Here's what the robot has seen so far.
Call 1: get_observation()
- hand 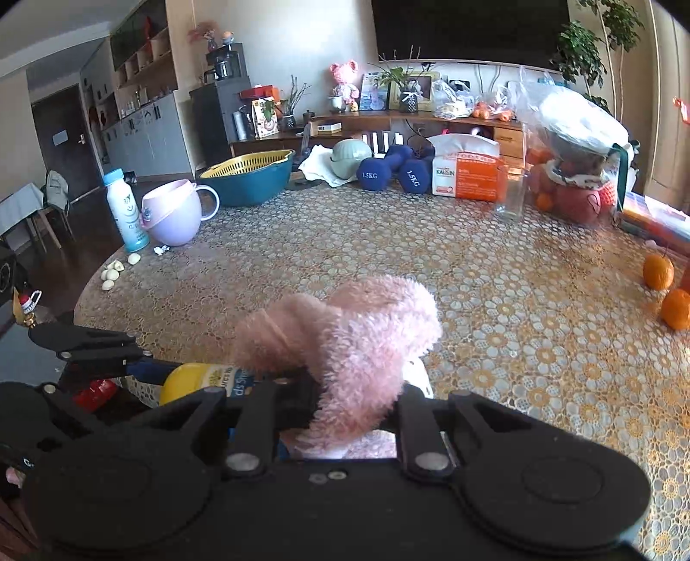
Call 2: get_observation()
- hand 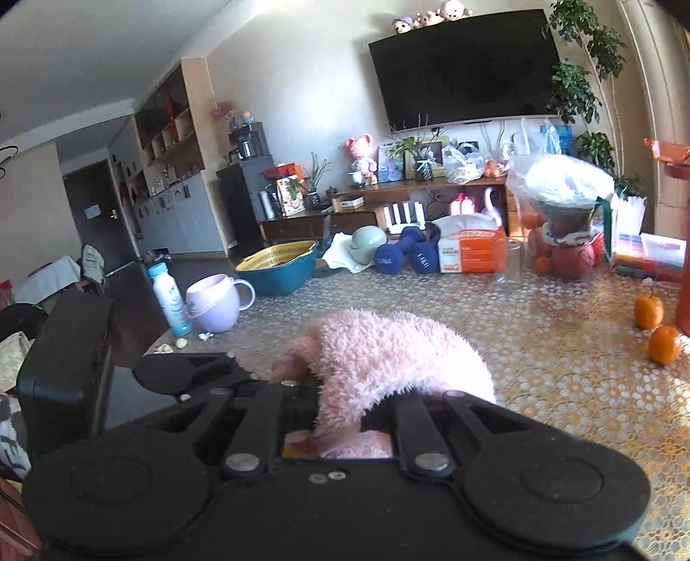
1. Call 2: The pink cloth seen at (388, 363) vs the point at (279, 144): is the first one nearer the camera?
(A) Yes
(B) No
A
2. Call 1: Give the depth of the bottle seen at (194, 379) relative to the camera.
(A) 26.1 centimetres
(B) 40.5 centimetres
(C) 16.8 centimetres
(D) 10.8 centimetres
C
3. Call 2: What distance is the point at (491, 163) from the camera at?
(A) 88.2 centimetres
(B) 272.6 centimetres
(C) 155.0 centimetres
C
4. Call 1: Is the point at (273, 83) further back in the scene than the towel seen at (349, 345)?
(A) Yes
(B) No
A
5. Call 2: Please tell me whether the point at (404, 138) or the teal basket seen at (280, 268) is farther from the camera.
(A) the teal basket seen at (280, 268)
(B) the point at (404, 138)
B
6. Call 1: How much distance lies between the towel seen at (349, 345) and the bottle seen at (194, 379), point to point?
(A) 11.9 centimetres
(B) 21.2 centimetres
A
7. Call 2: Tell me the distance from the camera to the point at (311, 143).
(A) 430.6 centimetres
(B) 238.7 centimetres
B
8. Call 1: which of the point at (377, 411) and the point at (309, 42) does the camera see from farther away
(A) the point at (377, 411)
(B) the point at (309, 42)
B
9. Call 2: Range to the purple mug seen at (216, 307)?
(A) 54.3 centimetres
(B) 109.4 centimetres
A
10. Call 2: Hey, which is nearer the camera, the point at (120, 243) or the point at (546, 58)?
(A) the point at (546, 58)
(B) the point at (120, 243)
A
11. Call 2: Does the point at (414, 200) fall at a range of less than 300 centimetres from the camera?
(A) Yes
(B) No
A
